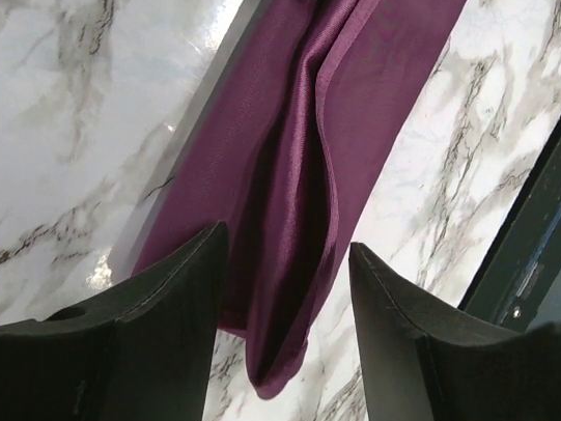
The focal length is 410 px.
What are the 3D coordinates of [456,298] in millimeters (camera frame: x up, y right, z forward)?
(-67, 135, 305)

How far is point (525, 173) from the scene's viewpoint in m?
0.297

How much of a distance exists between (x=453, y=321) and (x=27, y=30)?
5.45 inches

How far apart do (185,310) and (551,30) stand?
0.967ft

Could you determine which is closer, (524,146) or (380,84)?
(380,84)

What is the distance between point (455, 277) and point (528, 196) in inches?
3.69

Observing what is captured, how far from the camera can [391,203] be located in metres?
0.229

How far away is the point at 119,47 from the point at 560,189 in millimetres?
358

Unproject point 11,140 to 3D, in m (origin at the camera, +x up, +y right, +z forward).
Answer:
(0.022, -0.083, 0.129)

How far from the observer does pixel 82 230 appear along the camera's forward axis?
0.149m

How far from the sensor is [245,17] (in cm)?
15.2

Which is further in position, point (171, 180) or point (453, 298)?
point (453, 298)

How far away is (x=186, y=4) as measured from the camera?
5.52 inches

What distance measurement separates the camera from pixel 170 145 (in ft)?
0.507

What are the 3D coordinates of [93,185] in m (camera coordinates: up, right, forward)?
(0.009, -0.065, 0.146)

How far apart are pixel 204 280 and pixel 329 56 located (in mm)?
100

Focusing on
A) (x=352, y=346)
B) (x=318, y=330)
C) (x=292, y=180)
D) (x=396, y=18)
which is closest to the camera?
(x=352, y=346)

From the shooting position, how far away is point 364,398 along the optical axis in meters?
0.068

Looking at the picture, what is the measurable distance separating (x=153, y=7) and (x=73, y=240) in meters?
0.085

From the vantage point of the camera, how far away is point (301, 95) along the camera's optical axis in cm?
15.2

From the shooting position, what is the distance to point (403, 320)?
78 millimetres

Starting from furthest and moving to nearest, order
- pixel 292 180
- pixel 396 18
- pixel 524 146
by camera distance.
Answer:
pixel 524 146, pixel 396 18, pixel 292 180
